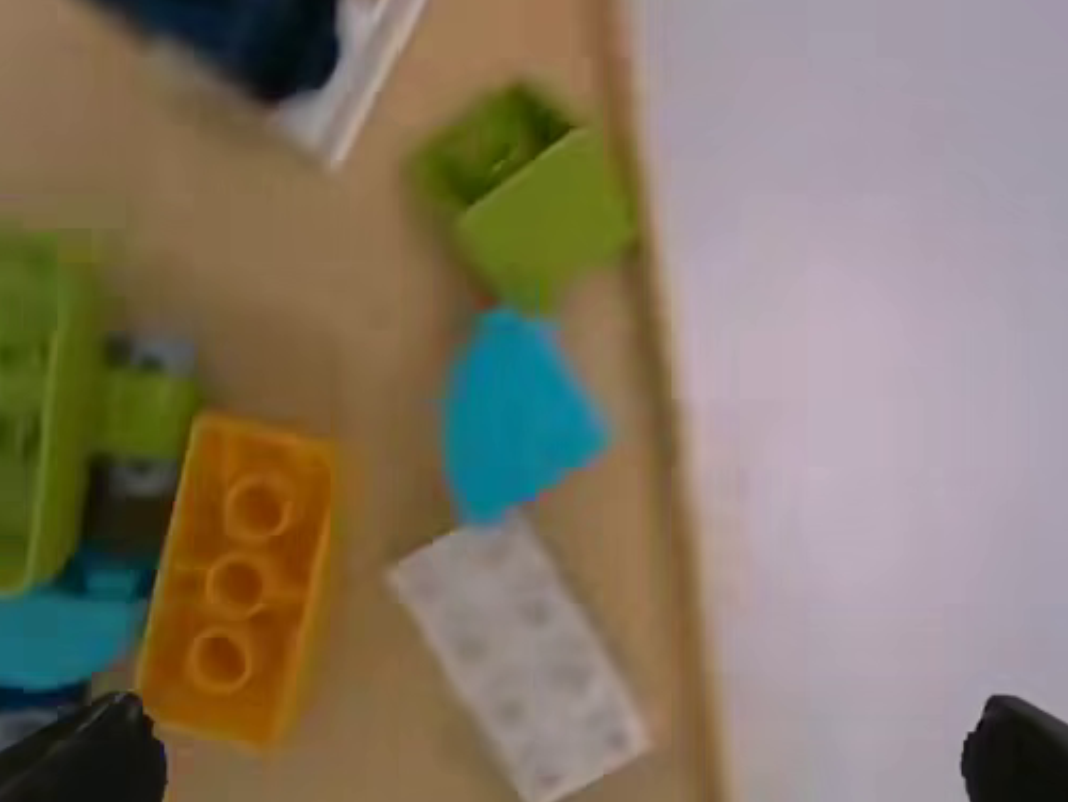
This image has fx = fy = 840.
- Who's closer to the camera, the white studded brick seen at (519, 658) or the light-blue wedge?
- The light-blue wedge.
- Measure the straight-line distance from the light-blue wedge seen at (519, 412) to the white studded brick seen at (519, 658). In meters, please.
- About 0.060 meters.
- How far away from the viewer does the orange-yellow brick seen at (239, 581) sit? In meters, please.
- About 0.168 meters.
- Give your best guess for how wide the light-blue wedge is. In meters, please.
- About 0.029 meters.
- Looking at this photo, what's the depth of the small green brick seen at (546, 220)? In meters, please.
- About 0.165 meters.
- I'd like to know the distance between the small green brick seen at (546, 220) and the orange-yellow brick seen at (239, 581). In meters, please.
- About 0.095 meters.
